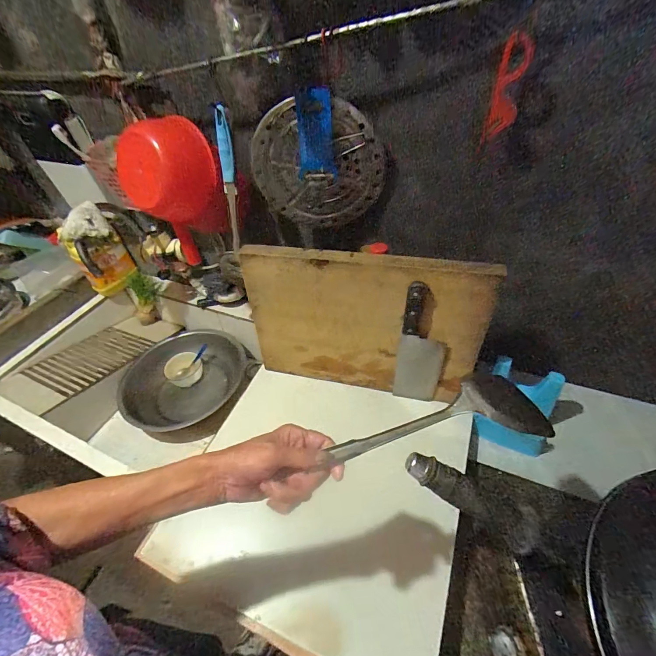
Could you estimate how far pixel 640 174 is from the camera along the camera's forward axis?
491 mm

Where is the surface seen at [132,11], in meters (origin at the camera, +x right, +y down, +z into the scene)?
(-0.354, -0.574, 0.628)

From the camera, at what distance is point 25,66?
0.813 metres

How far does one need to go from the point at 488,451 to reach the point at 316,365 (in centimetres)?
38.9

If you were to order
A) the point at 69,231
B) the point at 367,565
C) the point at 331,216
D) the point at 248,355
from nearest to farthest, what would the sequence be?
the point at 367,565, the point at 331,216, the point at 69,231, the point at 248,355

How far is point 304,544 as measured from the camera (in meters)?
0.578

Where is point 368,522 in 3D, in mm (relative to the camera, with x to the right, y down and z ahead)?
(70, 333, 594)

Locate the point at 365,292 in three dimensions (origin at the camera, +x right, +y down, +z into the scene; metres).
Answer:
(0.066, -0.063, 0.607)

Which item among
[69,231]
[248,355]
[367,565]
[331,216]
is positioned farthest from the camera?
[248,355]

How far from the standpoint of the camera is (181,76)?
632 mm

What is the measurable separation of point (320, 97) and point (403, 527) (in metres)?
0.705

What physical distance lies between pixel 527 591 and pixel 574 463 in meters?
0.296

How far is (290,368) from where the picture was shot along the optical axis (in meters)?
0.793

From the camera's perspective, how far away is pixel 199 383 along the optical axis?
1.066 meters

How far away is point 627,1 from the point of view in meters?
0.378

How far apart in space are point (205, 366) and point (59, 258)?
62.3 centimetres

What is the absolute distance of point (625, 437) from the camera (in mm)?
691

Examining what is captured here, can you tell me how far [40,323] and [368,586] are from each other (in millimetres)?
1269

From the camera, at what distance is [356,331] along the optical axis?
666 mm

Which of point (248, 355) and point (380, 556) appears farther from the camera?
point (248, 355)

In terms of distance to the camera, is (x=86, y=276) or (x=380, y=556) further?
(x=86, y=276)

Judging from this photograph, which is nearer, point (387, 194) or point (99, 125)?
point (387, 194)

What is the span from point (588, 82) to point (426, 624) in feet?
2.520
